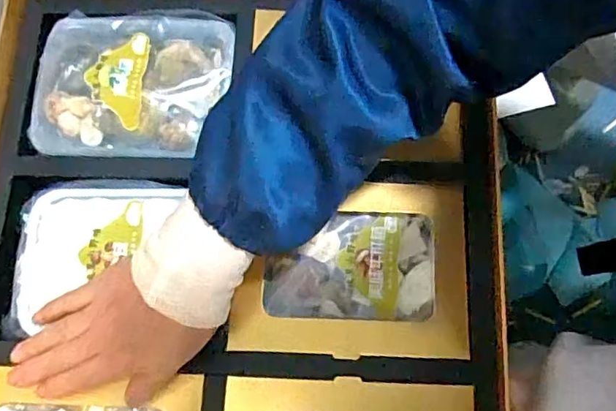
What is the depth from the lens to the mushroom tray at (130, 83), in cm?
46.5
